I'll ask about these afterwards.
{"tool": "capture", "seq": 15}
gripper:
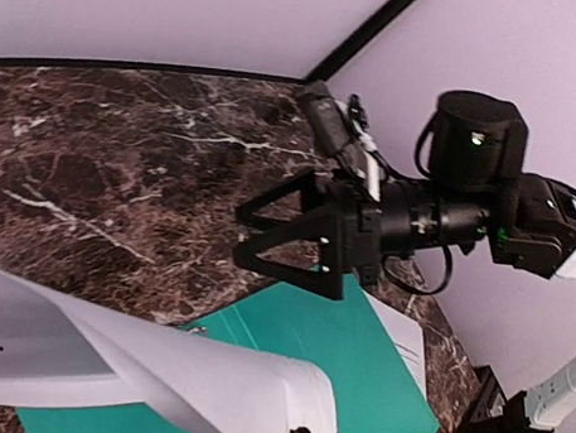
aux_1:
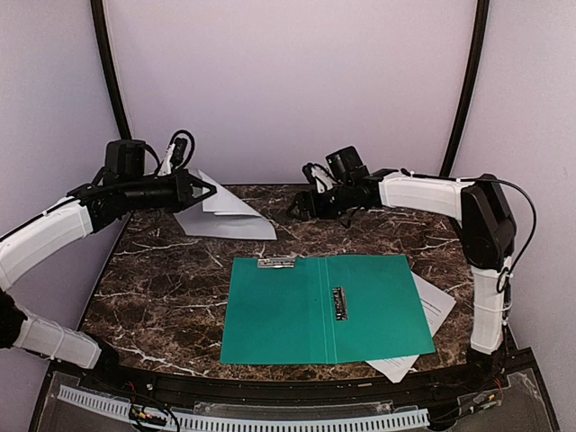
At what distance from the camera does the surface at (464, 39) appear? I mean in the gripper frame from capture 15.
74.9 cm.
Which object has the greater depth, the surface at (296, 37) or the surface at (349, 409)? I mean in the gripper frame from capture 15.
The surface at (296, 37).
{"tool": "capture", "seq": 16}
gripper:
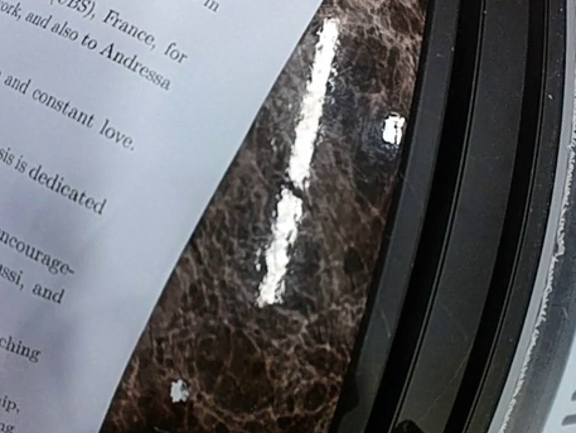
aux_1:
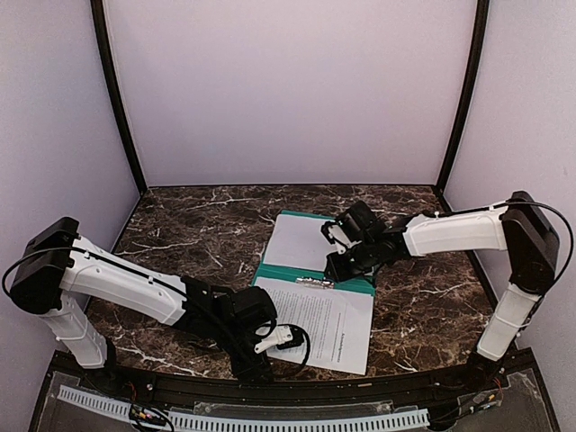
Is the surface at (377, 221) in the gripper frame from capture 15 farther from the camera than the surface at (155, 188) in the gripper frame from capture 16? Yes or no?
Yes.
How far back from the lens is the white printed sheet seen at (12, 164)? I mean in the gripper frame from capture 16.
7.7 cm.
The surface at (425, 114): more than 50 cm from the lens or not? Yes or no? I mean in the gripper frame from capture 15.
Yes.
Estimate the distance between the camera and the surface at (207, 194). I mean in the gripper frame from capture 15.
52.9 cm.
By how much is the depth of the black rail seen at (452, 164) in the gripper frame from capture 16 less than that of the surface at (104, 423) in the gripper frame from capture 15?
19.5 cm.
